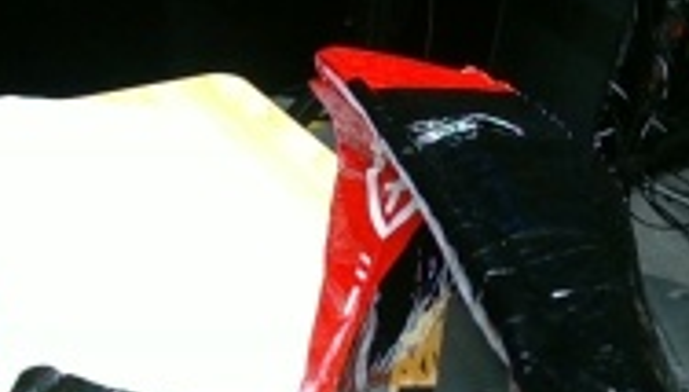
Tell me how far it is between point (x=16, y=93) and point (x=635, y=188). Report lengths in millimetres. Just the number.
1323
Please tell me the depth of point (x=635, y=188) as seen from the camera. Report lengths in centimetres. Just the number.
189.6
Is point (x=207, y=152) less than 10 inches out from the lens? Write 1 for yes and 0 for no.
0
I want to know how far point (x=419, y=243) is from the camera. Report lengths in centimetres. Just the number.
12.6
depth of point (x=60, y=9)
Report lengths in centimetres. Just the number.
139.5
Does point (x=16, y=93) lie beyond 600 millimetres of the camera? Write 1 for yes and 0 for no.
1
